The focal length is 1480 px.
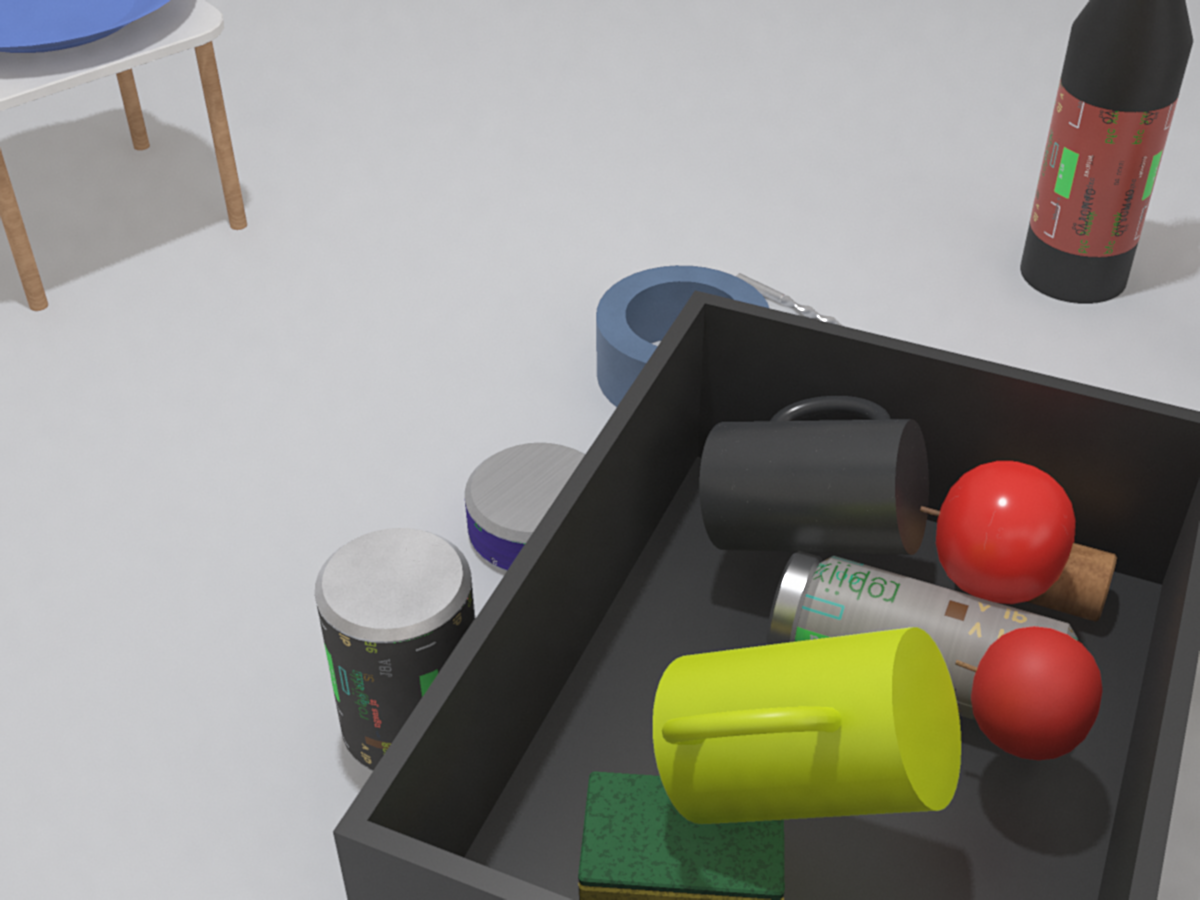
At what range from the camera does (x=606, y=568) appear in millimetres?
800

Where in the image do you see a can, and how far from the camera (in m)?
[389, 628], 0.672 m

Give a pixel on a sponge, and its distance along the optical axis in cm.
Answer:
(671, 848), 66.8 cm

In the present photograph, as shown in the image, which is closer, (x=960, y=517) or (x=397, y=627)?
(x=397, y=627)

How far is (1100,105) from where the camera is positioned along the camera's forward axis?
3.121 ft

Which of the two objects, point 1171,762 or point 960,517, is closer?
point 1171,762

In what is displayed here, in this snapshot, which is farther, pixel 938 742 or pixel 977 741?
pixel 977 741

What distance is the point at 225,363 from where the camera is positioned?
3.286 feet

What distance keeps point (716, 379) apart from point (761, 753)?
311mm

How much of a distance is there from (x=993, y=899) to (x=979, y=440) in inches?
10.13

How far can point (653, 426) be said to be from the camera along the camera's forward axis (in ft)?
2.67

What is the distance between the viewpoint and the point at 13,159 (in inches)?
47.62

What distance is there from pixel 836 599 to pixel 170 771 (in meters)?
0.35

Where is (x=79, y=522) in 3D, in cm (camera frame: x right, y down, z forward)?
(-31.2, 4.3, 88.5)

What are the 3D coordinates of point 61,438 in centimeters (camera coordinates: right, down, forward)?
(-34.4, -0.7, 94.4)

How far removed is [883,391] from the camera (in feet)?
2.73

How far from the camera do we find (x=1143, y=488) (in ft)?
2.63

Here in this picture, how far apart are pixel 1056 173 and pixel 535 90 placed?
48.5 cm

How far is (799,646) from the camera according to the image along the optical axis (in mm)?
634
